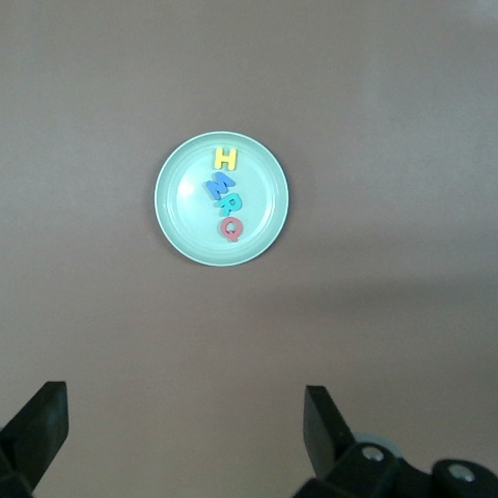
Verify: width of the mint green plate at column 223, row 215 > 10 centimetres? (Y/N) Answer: Y
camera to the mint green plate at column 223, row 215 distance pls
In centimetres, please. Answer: Approx. 62.0 centimetres
